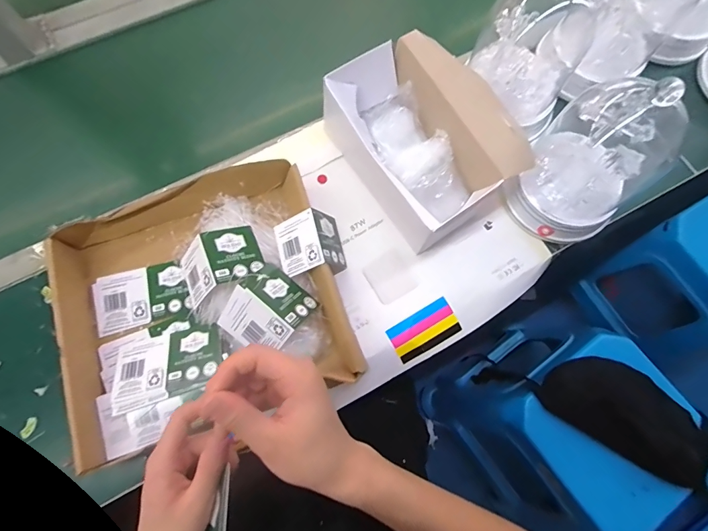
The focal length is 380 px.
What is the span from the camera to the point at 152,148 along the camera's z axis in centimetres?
78.0

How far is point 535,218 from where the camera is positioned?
0.503 m

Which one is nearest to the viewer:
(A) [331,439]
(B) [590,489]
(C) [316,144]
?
(A) [331,439]

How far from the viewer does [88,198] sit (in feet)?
2.616

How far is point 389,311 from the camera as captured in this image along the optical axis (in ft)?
1.617

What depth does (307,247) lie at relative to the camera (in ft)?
1.497

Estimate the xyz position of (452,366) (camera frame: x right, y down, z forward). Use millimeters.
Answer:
(294, 302, 1142)

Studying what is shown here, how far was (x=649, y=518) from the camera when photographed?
0.654m

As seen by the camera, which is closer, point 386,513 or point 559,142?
point 386,513

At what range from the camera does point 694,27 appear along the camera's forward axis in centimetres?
57.2

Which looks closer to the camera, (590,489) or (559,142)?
(559,142)

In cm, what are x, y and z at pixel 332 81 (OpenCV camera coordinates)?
(-2.7, -22.6, 47.0)

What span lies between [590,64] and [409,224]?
0.362m

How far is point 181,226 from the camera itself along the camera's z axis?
1.642ft

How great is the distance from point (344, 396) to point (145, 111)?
652 millimetres

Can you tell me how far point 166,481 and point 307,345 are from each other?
0.183 meters

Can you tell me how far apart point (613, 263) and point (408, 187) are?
80.5 cm

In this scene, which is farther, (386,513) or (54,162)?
(54,162)

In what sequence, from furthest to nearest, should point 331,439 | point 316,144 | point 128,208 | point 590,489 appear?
point 590,489 > point 316,144 > point 128,208 > point 331,439

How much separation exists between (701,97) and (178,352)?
0.870 m

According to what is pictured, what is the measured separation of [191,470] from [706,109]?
0.881m

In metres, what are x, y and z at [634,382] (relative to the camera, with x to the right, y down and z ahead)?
(0.513, 0.213, 0.699)

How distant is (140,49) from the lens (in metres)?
0.652
